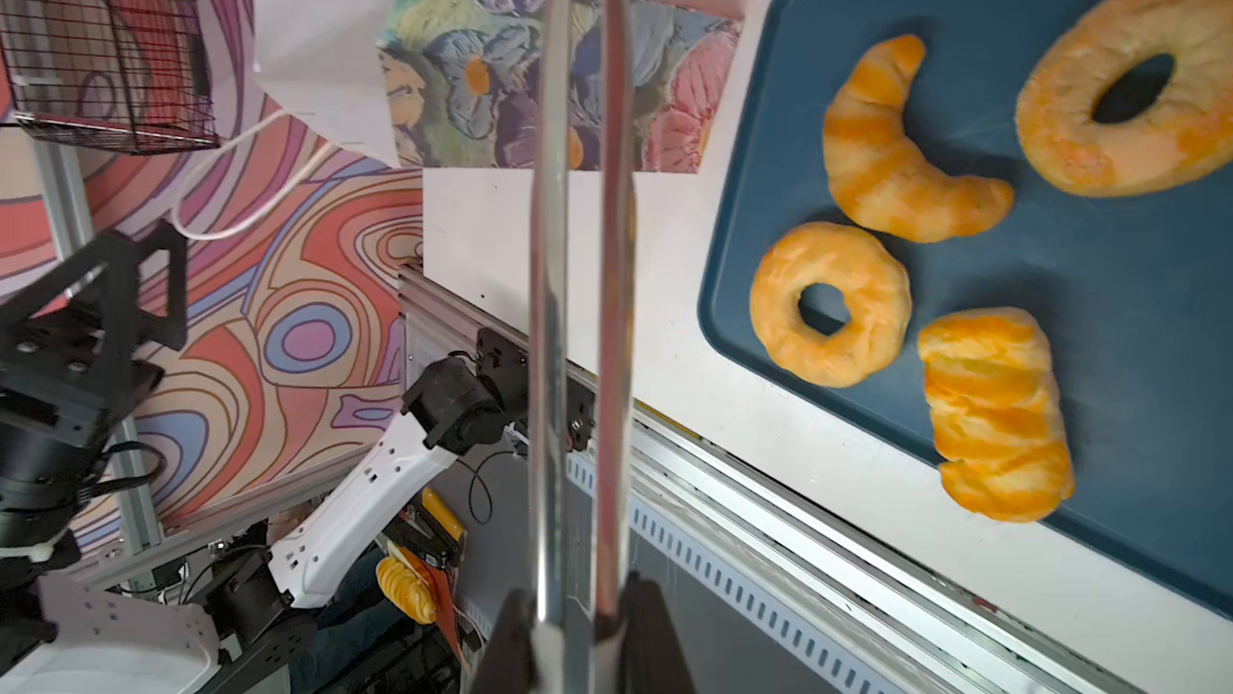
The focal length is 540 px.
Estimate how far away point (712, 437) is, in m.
0.49
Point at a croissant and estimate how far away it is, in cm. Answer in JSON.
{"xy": [890, 188], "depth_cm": 31.5}
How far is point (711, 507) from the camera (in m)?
0.50
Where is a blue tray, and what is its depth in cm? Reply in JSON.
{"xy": [1196, 296], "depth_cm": 26.7}
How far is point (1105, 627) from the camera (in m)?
0.32
